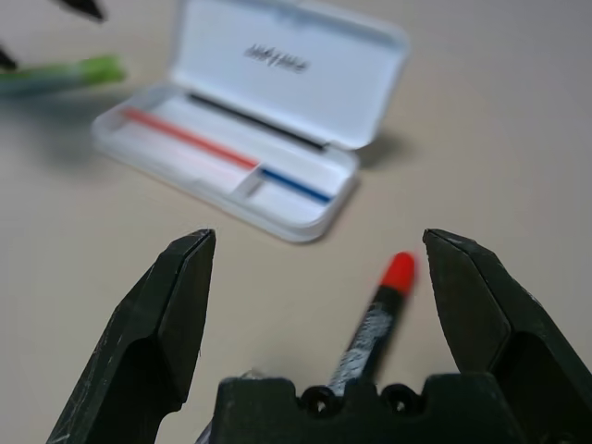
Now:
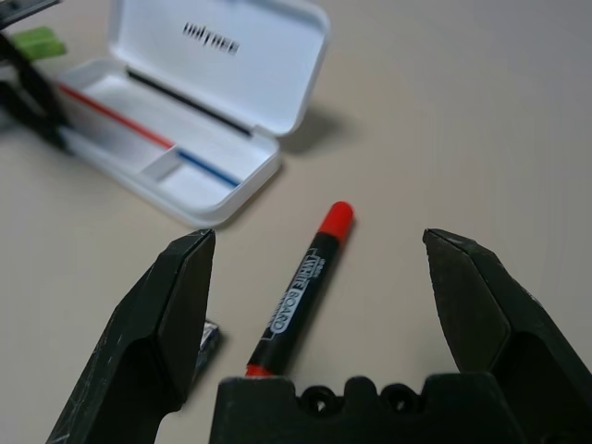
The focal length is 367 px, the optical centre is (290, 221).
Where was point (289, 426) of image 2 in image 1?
on the gripper
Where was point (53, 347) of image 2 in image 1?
hidden
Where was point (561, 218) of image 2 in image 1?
out of view
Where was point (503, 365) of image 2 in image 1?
on the gripper
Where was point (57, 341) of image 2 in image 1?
hidden
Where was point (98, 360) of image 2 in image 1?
on the gripper
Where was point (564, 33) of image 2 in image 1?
out of view
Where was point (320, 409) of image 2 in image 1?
on the gripper
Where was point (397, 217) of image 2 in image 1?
hidden
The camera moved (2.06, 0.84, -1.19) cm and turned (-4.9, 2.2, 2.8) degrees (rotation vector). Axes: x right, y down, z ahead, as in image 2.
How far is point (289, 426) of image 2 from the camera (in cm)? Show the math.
Same point in image 1: it moves with the camera, so can't triangulate
Depth by eye ≈ 5.5 cm
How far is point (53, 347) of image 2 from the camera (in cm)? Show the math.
Same point in image 1: hidden, so can't triangulate
Depth by eye ≈ 18.3 cm
